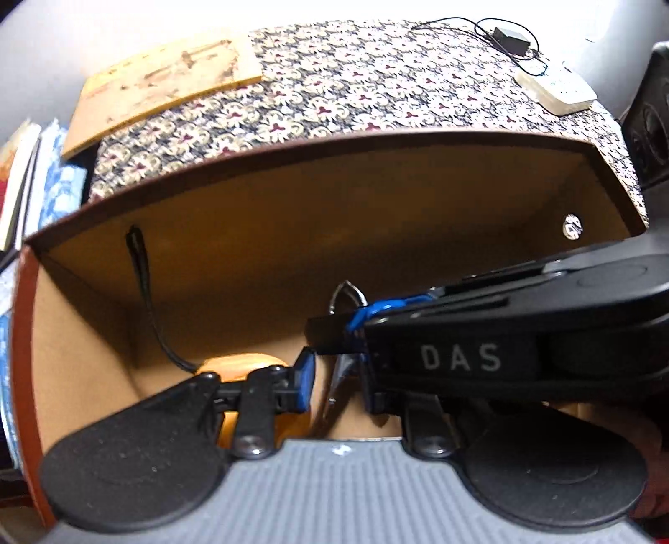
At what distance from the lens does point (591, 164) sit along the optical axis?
0.469 ft

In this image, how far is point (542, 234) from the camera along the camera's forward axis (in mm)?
207

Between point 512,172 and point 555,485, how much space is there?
15.8cm

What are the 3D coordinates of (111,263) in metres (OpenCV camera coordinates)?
(-0.111, -0.007, 0.118)

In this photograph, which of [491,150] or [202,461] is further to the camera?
[491,150]

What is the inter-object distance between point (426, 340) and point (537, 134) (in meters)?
0.137

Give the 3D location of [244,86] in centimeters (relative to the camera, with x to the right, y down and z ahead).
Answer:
(-10.6, -20.3, 27.4)

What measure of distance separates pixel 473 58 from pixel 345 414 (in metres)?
0.481

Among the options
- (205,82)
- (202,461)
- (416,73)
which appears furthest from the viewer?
(416,73)

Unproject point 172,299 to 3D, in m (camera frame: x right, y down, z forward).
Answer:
(-0.107, 0.014, 0.174)

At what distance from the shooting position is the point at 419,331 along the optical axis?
0.212 ft

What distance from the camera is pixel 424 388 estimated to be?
0.067 m

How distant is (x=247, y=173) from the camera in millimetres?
107

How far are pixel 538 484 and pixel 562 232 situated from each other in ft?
0.667

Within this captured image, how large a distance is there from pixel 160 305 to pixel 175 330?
19mm

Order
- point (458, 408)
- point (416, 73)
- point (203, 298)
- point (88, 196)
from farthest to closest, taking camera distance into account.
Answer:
point (416, 73) → point (88, 196) → point (203, 298) → point (458, 408)

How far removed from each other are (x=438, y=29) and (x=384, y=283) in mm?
472

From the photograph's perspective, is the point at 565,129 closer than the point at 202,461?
No

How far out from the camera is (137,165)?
228 millimetres

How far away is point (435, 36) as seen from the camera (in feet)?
1.196

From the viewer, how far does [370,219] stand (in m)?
0.161

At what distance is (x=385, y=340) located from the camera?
0.076 m

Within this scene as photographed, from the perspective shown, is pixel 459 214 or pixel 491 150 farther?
pixel 459 214
